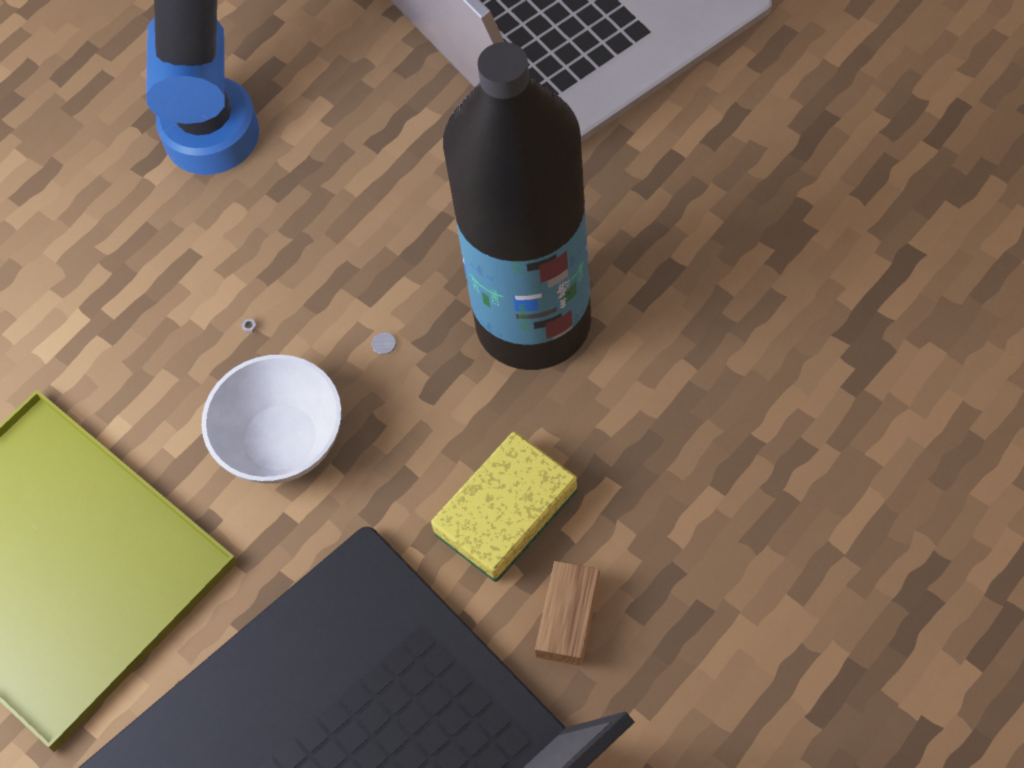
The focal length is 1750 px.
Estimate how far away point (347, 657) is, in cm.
119.0
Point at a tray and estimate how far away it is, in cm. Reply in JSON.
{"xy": [85, 570], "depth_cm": 124.3}
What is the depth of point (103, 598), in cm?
123.2
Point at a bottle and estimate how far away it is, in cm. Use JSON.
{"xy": [520, 213], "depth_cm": 110.6}
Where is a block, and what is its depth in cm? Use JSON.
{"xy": [567, 613], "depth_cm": 118.8}
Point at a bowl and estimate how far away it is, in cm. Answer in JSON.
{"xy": [271, 419], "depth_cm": 128.7}
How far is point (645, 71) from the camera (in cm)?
139.8
